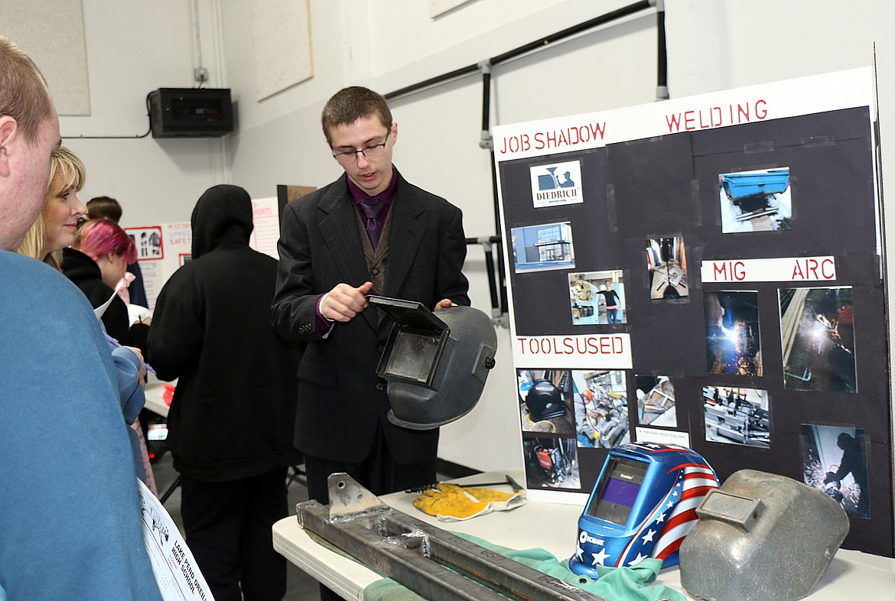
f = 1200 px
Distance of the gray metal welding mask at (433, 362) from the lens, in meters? It's roughly 2.540 meters from the lens.
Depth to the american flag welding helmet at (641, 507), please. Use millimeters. The american flag welding helmet at (641, 507) sits about 2325 millimeters away.
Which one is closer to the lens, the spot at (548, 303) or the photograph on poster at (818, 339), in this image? The photograph on poster at (818, 339).
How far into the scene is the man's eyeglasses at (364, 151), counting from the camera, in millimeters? 2996 millimeters or so.
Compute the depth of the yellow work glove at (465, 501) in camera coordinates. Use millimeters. Around 2735 millimeters.
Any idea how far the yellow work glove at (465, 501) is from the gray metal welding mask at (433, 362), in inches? Roughly 15.4 inches in a straight line.
